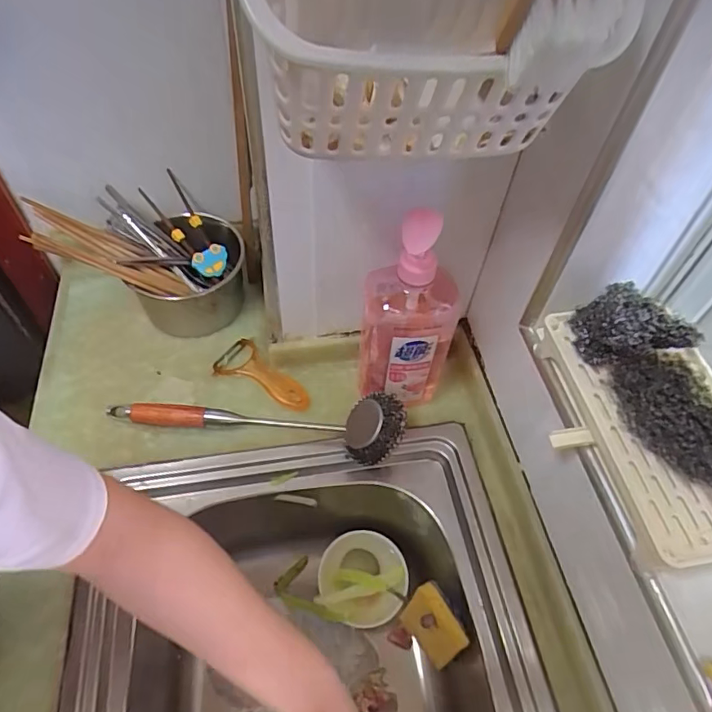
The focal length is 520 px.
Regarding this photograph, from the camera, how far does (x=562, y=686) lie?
0.475 metres

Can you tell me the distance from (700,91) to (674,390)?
20.1cm

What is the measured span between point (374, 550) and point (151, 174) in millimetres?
608

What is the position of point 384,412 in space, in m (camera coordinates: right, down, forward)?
(0.031, 0.061, 0.558)

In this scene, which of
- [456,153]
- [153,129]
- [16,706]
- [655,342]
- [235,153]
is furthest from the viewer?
[153,129]

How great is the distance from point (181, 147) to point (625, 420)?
1.931 ft

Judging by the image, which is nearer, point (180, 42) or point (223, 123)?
point (180, 42)

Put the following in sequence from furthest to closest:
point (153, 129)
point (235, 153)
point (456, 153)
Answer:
point (153, 129)
point (235, 153)
point (456, 153)

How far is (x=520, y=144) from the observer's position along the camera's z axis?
1.158ft

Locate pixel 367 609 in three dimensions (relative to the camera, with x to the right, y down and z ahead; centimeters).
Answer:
(1.5, 31.8, 64.6)

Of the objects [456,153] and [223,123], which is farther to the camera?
[223,123]

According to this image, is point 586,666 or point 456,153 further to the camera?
point 586,666

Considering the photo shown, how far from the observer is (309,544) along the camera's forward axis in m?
0.720

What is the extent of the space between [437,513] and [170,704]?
0.376m

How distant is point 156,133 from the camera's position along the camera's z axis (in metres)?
0.660

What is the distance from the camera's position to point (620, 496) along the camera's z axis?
0.394 metres

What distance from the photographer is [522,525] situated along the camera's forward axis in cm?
52.7

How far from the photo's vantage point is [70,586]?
49.2 cm

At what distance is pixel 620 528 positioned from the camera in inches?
15.45

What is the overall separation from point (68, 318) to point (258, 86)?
0.485 m

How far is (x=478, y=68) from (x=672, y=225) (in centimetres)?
25.1

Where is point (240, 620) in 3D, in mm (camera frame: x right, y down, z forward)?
(-86, 196, 382)

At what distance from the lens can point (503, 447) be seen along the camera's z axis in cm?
58.3
